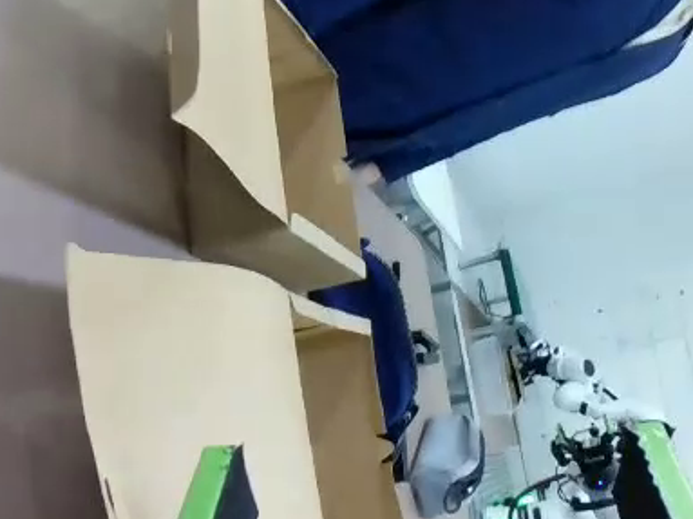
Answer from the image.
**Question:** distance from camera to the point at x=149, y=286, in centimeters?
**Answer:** 32.3 centimeters

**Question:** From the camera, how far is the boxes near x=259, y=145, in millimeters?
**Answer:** 448 millimeters

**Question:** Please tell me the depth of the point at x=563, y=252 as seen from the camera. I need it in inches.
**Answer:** 154.8 inches

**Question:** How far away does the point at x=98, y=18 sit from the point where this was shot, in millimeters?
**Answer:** 448 millimeters

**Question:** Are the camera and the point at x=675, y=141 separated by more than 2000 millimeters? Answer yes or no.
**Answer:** yes

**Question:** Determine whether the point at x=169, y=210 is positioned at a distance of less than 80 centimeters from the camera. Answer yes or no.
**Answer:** yes

